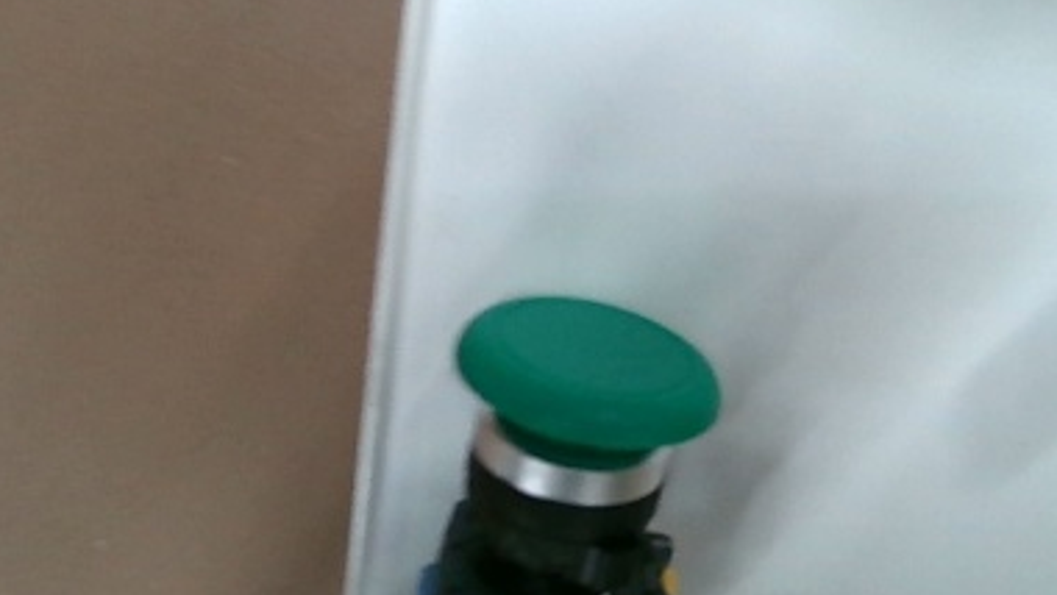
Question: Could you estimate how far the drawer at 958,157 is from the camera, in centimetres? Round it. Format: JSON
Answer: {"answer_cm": 15}

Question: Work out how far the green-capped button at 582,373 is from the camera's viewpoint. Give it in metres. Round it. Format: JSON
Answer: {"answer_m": 0.15}

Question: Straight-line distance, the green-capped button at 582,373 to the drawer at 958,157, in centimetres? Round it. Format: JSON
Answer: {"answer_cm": 6}

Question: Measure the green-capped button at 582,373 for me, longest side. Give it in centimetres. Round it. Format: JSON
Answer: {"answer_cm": 4}

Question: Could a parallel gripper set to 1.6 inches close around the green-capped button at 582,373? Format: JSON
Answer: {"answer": true}

